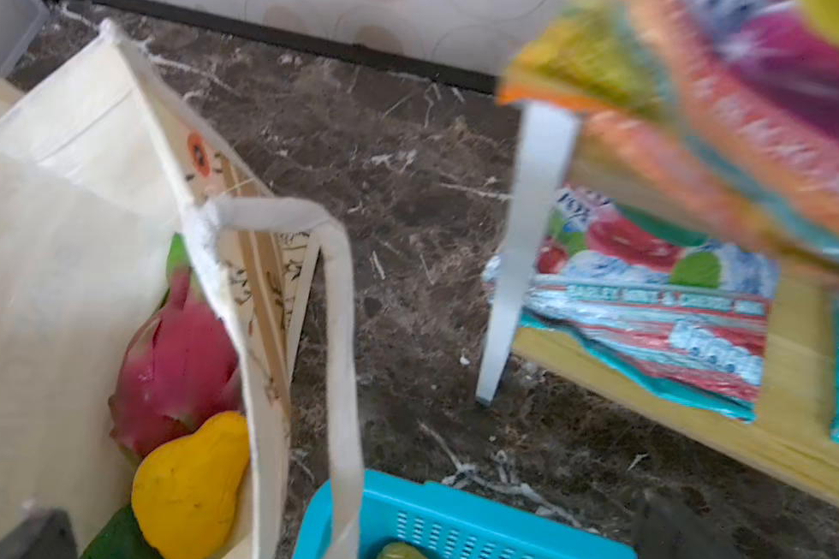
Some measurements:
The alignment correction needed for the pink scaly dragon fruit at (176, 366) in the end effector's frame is 11.9 centimeters left and 18.0 centimeters down.
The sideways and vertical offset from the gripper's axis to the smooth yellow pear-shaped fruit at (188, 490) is 10.0 centimeters left and 21.6 centimeters down.
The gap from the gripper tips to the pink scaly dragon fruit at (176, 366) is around 32.6 centimeters.
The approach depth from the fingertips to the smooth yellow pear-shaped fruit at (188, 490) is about 18.1 centimeters.
